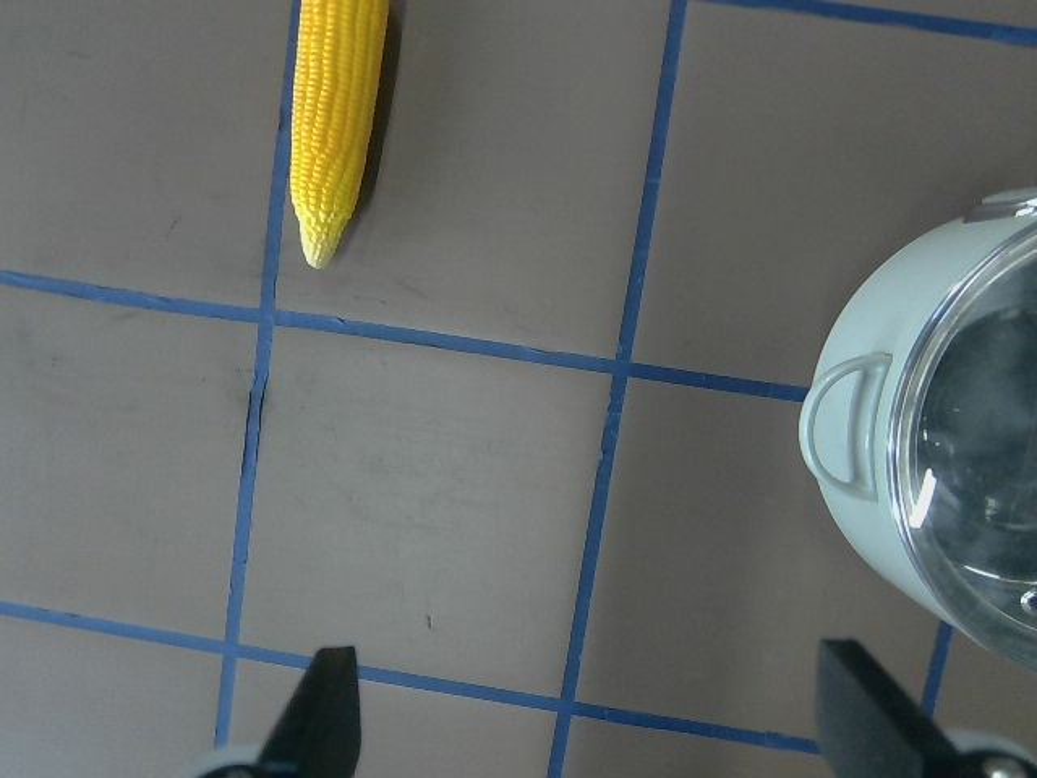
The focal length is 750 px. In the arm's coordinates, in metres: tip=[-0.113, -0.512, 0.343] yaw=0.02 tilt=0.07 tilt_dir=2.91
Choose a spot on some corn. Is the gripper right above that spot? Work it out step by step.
Corn: at (336, 114)
Going straight down, the gripper lands at: (576, 433)
Gap right in the image ≈ -0.142 m
Gap up in the image ≈ 0.197 m
Image right, in the arm's axes = (cos(yaw), sin(yaw)) = (cos(0.02), sin(0.02)) = (1.000, 0.020)
Image up, in the arm's axes = (-sin(yaw), cos(yaw)) = (-0.020, 1.000)
Move = gap right × image right + gap up × image up = -0.142 × (1.000, 0.020) + 0.197 × (-0.020, 1.000) = (-0.146, 0.194) m
Goal = tip + move = (-0.113, -0.512) + (-0.146, 0.194) = (-0.259, -0.318) m
Length of the move = √((-0.146)² + 0.194²) = 0.243 m
Lined up (within 0.02 m)? 0.243 ≥ 0.02, so no
